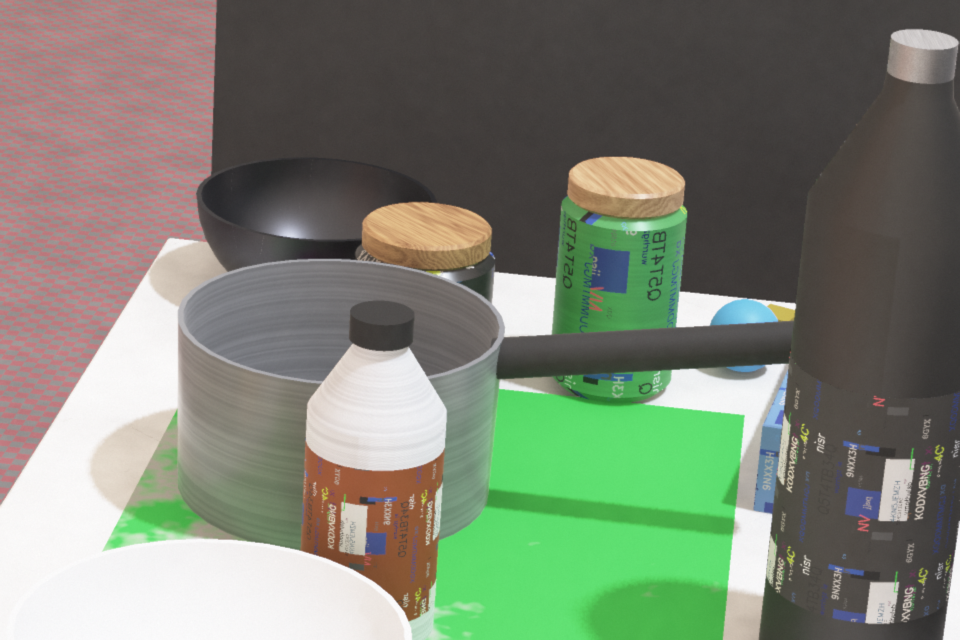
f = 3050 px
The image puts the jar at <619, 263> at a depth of 1.70 m.
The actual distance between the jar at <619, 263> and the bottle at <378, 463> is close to 0.33 m.
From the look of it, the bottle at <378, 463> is 1.41 m from the camera.
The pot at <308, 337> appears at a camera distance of 1.67 m.
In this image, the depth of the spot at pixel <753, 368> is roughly 1.78 m.
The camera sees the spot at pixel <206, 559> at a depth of 1.42 m.
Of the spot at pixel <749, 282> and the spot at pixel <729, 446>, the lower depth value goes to the spot at pixel <729, 446>.
